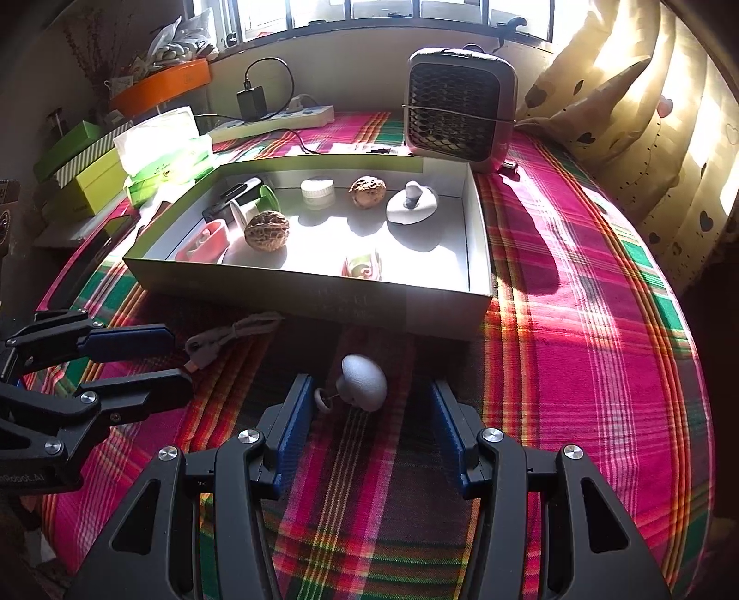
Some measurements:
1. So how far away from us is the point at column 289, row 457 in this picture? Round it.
~8 centimetres
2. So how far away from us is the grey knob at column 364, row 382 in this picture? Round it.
~11 centimetres
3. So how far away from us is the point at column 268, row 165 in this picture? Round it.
~23 centimetres
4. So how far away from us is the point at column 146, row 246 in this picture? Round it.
~17 centimetres
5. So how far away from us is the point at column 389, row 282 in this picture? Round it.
~12 centimetres
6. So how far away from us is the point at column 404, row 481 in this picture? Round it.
~10 centimetres
